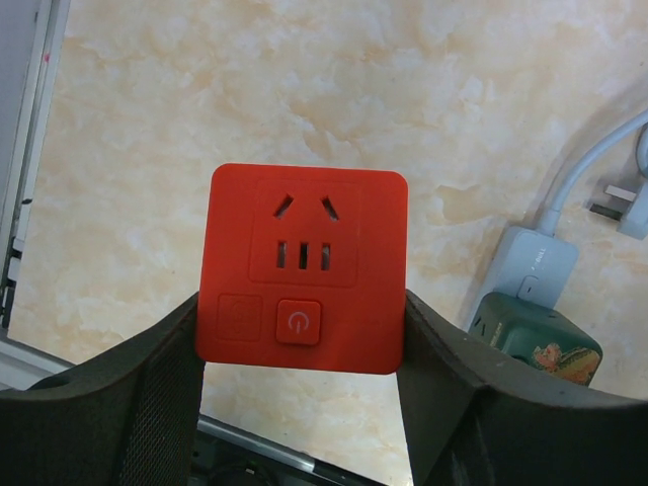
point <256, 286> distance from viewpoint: 12.3 cm
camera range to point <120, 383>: 7.2 cm
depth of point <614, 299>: 32.9 cm
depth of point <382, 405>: 36.1 cm
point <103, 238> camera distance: 35.1 cm
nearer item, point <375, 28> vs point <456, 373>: point <456, 373>
